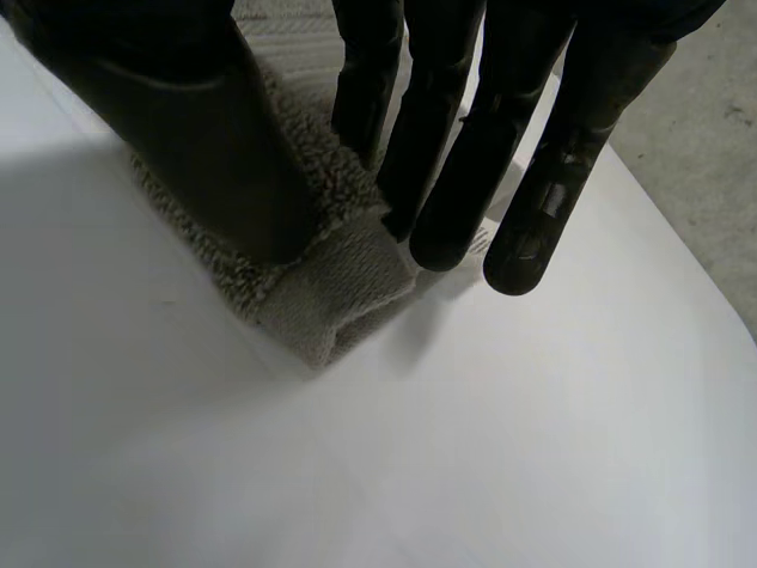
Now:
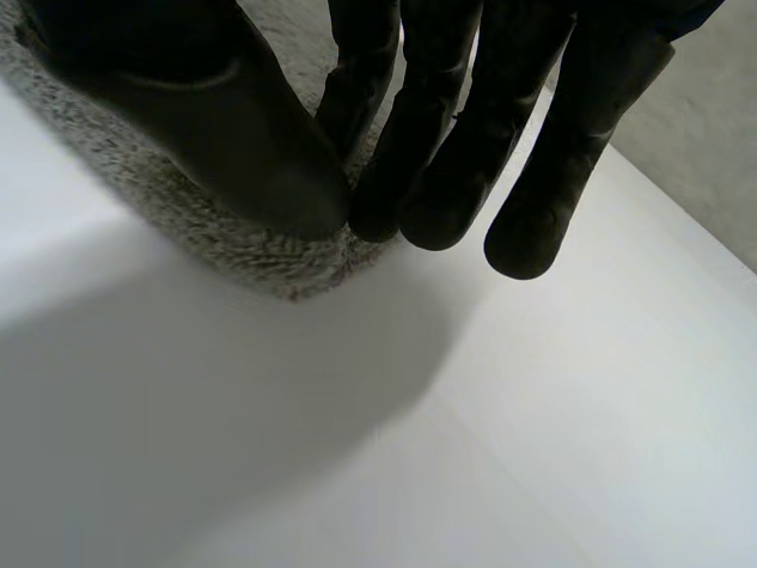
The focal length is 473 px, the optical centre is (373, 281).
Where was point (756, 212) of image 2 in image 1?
[684, 163]
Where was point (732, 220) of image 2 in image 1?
[660, 170]
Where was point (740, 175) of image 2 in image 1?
[676, 122]
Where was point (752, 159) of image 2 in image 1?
[690, 107]
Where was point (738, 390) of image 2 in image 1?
[610, 329]
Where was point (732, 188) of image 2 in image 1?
[666, 136]
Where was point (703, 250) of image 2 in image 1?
[625, 195]
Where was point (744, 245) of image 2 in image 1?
[667, 197]
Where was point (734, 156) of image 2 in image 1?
[674, 101]
